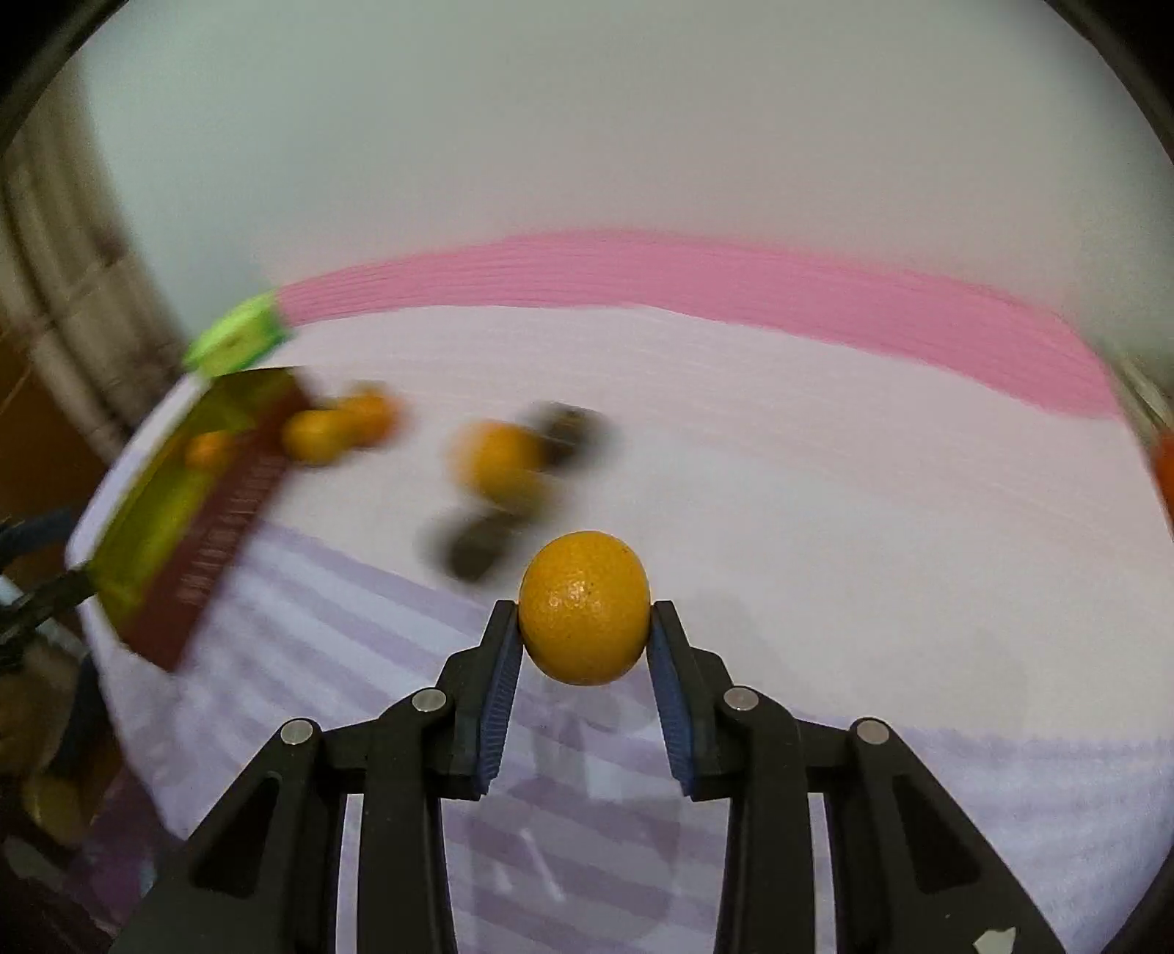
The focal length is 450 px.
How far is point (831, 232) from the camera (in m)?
0.361
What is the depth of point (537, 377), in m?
0.322
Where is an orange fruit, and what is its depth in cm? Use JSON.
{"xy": [585, 597], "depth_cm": 10.9}
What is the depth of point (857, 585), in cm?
18.9
